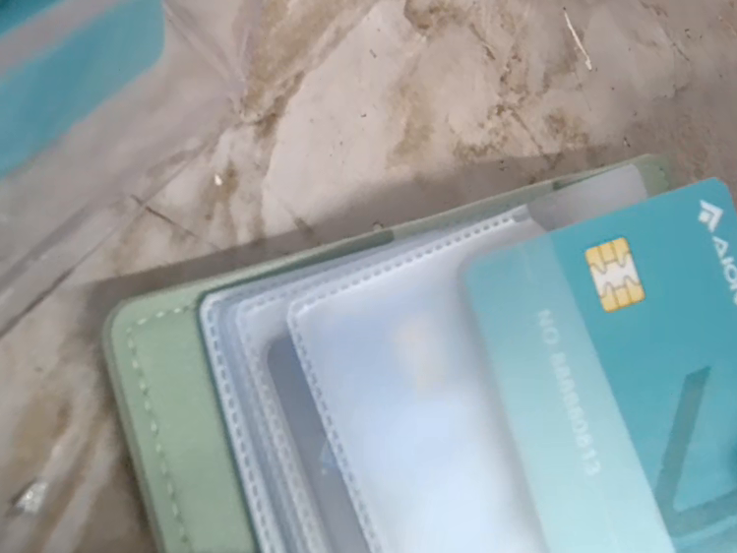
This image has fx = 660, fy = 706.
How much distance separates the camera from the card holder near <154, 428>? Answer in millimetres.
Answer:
94 millimetres.
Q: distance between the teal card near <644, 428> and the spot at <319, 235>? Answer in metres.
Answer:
0.065 metres.
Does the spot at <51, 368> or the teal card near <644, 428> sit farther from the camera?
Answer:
The teal card near <644, 428>.
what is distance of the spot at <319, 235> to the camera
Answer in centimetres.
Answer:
12.9 centimetres.
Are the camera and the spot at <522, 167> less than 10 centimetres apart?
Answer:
No.
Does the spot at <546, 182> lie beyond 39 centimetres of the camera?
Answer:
No.
